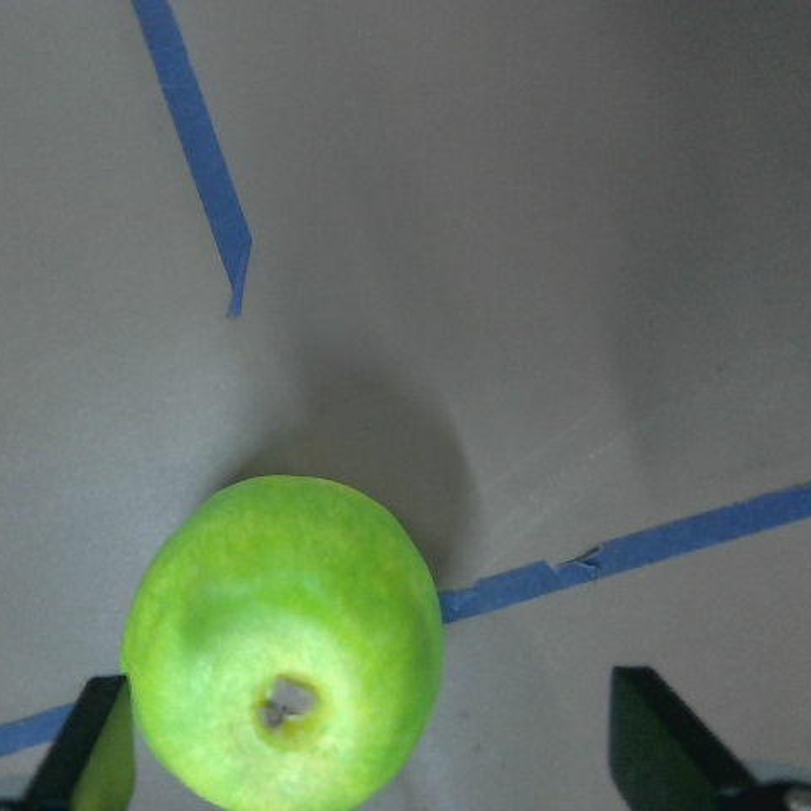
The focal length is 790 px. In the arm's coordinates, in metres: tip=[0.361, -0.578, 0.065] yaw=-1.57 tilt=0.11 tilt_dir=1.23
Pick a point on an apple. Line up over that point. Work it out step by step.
Apple: at (284, 642)
Where the gripper would land: (366, 679)
Error right in the picture ≈ -0.016 m
Error up in the picture ≈ 0.008 m
Picture right, in the arm's axes = (cos(yaw), sin(yaw)) = (cos(-1.57), sin(-1.57)) = (0.001, -1.000)
Picture up, in the arm's axes = (-sin(yaw), cos(yaw)) = (1.000, 0.001)
Move = error right × picture right + error up × picture up = -0.016 × (0.001, -1.000) + 0.008 × (1.000, 0.001) = (0.008, 0.016) m
New position = tip + move = (0.361, -0.578) + (0.008, 0.016) = (0.369, -0.562) m
Length of the move = √(0.008² + 0.016²) = 0.018 m
Lined up before the move (within 0.02 m)? 0.018 < 0.02, so yes
